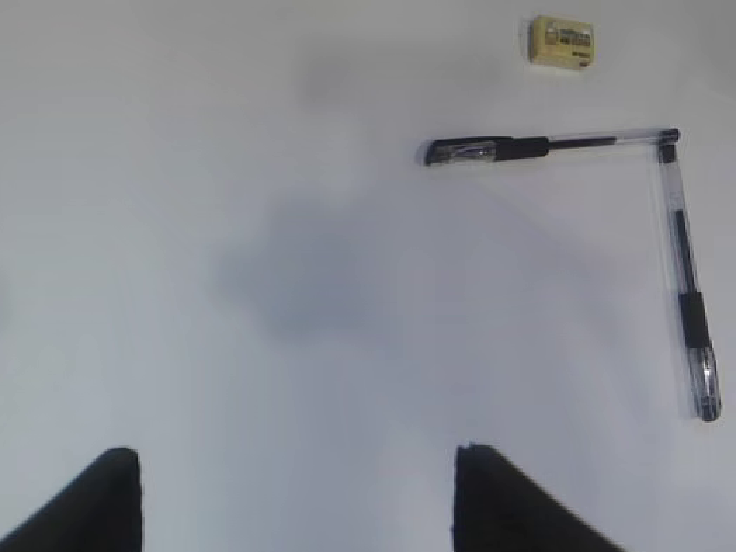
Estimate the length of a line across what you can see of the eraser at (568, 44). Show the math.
Actual span ~ 3.7 cm
Endpoints: (525, 39), (595, 47)
Apparent span = sqrt((595 - 525)**2 + (47 - 39)**2) = 70 px
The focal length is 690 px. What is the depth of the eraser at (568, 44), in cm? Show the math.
Depth = focal length * actual span / apparent span = 690 * 3.7 / 70 = 36.5 cm
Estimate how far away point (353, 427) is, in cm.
32.7
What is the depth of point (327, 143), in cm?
34.4
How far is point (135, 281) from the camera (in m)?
0.32
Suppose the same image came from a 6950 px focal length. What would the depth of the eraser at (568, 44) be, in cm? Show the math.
Depth = focal length * actual span / apparent span = 6950 * 3.7 / 70 = 367.4 cm
